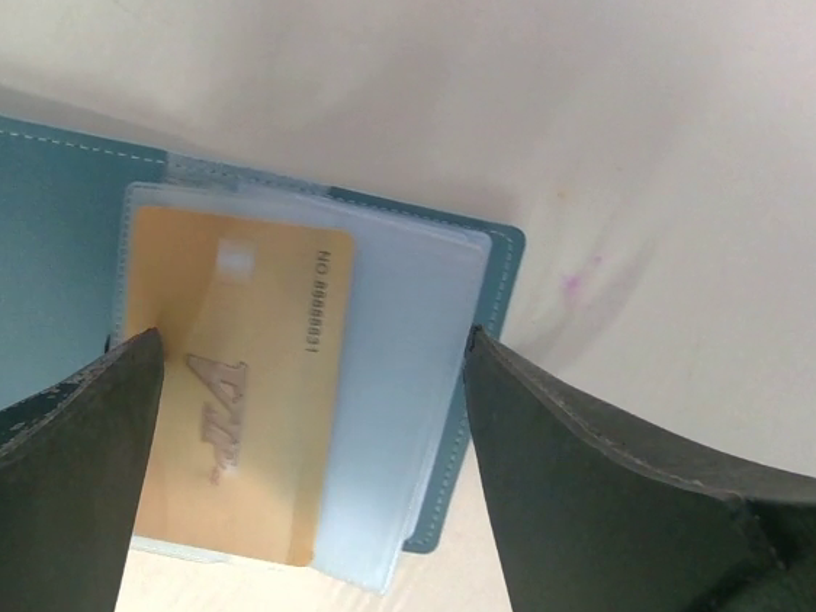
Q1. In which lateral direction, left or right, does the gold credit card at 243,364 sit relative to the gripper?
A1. left

